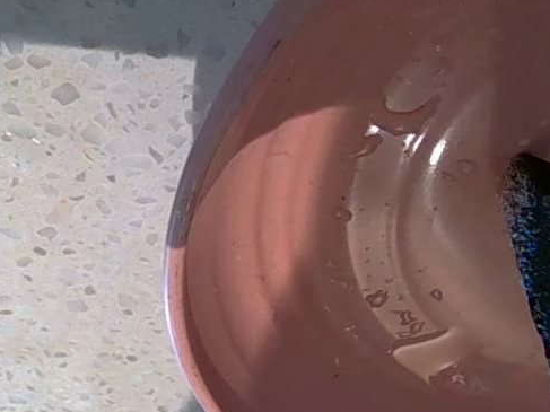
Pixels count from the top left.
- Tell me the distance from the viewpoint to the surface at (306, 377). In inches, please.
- Maybe 6.2 in.
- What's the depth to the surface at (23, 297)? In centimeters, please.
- Its depth is about 16.6 cm.
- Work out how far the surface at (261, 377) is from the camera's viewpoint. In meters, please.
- Maybe 0.149 m.
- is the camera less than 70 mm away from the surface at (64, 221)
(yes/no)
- no
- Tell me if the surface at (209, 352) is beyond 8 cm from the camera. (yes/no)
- yes
